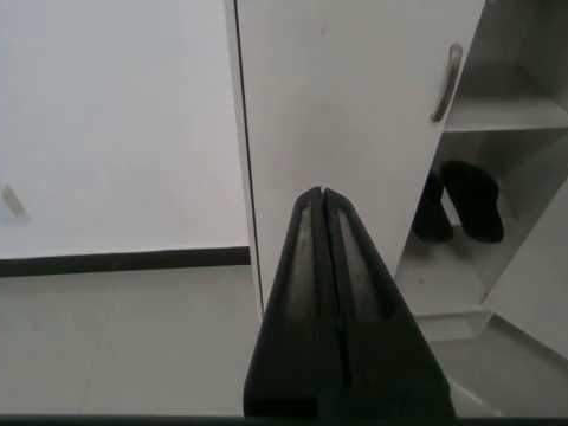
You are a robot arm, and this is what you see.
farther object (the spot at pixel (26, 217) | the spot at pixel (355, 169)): spot at pixel (26, 217)
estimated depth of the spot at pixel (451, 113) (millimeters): 539
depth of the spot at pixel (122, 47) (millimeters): 622
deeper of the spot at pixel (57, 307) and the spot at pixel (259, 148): spot at pixel (57, 307)
